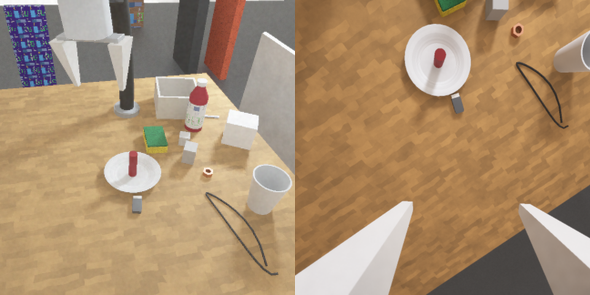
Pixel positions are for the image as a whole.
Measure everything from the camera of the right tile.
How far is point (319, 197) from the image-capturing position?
483mm

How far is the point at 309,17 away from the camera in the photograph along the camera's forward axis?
383 mm

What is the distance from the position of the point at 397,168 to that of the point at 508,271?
6.288 feet

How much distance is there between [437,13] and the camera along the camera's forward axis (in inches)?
15.53

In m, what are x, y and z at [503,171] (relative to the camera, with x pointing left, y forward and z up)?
(-0.186, 0.507, -0.074)

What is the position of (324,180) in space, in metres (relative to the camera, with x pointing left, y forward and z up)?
(0.302, 0.473, -0.086)

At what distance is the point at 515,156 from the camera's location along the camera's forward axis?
498 mm

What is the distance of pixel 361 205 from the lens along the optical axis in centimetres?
49.8

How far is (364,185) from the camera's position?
48.5 centimetres

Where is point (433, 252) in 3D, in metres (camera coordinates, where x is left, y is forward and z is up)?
(0.028, 0.559, -0.341)

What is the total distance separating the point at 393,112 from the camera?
1.452ft

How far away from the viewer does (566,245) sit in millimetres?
65

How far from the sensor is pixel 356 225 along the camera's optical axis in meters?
0.513

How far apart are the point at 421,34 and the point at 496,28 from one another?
0.602 ft

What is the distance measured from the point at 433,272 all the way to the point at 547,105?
2.111 feet

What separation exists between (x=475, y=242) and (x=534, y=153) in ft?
1.146
